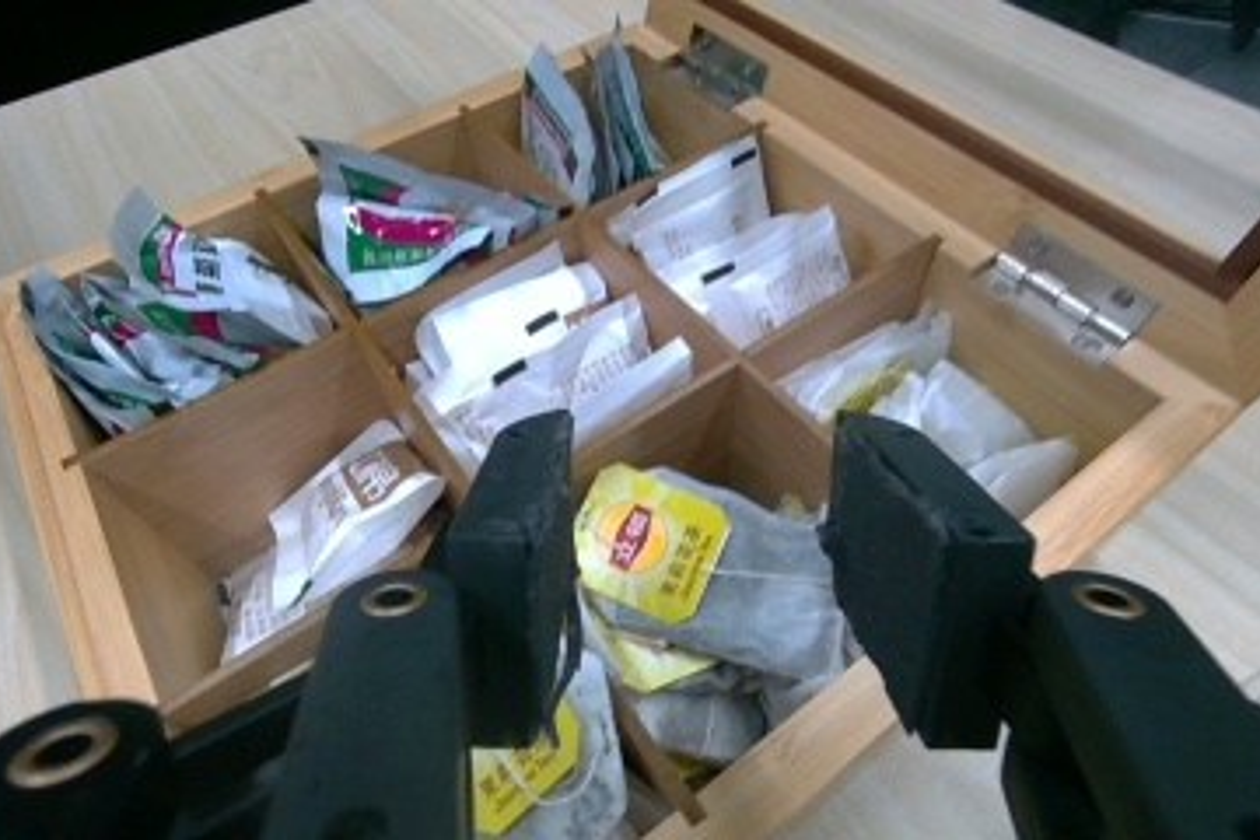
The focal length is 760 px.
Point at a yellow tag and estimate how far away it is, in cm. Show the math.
Pixel: (649, 530)
Endpoints: (621, 599), (671, 483)
Apparent size = sqrt((671 - 621)**2 + (599 - 483)**2) = 126 px
True size ~ 2.8 cm
Depth = focal length * true size / apparent size = 760 * 2.8 / 126 = 16.9 cm
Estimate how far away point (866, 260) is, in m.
0.223
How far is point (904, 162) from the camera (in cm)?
21.7
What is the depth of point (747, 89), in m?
0.250
